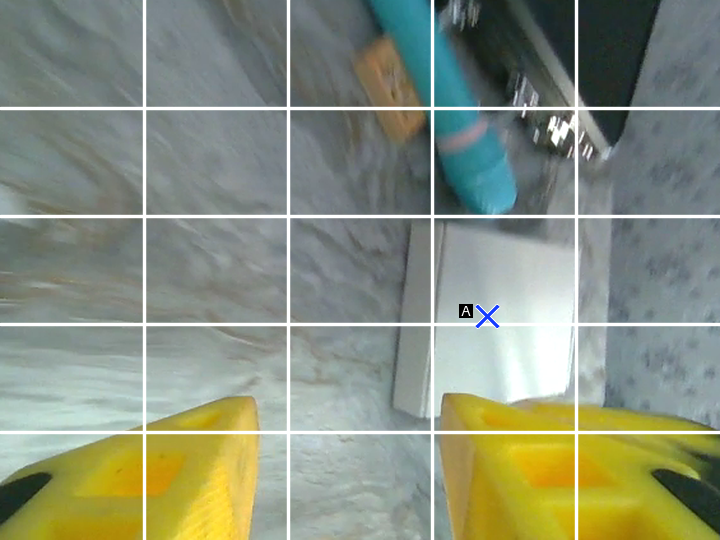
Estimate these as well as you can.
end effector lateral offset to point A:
104 mm right.
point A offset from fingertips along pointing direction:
236 mm.
